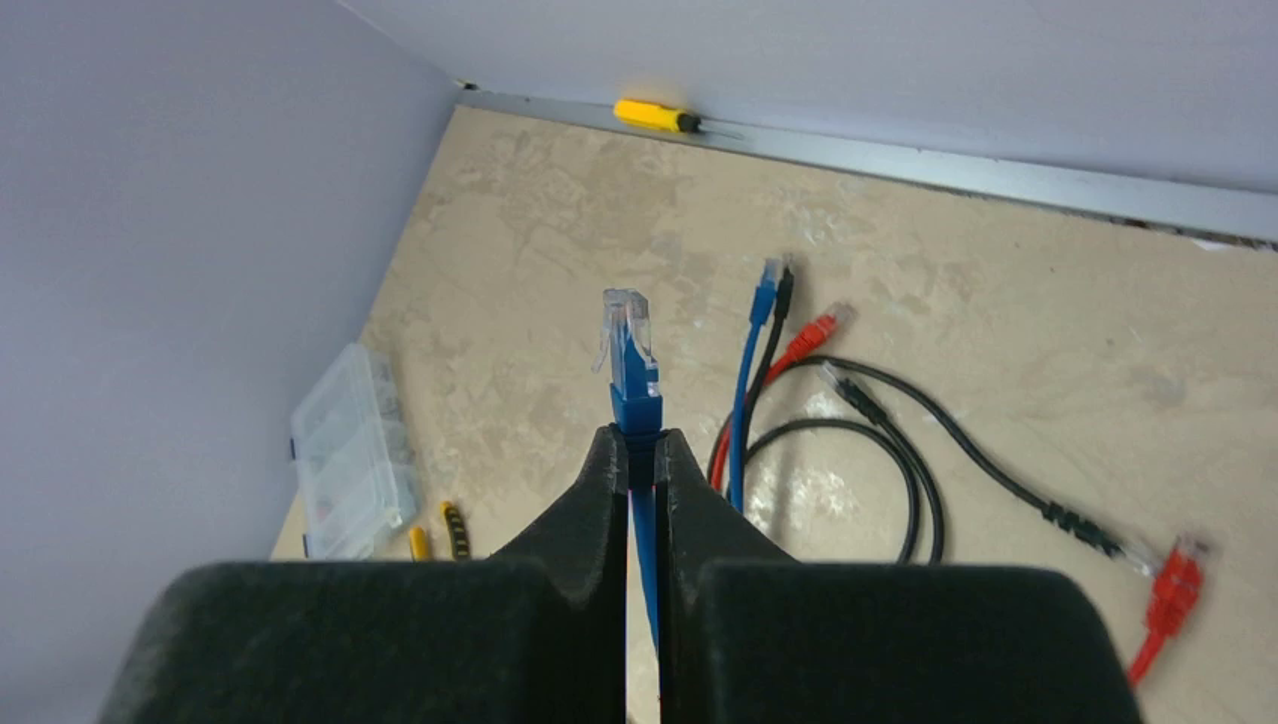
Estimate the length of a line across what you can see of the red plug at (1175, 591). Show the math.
Actual size ~ 5.5 cm
Edges: (1151, 664), (1193, 538)
Apparent size = sqrt((1193 - 1151)**2 + (664 - 538)**2) = 133 px
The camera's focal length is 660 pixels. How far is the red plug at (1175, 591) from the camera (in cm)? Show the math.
Distance from the camera = focal length * actual size / apparent size = 660 * 5.5 / 133 = 27.3 cm
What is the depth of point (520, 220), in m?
0.62
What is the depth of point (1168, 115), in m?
0.27
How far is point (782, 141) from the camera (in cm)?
45.2
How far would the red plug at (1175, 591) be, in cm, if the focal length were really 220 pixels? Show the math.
Distance from the camera = focal length * actual size / apparent size = 220 * 5.5 / 133 = 9.1 cm
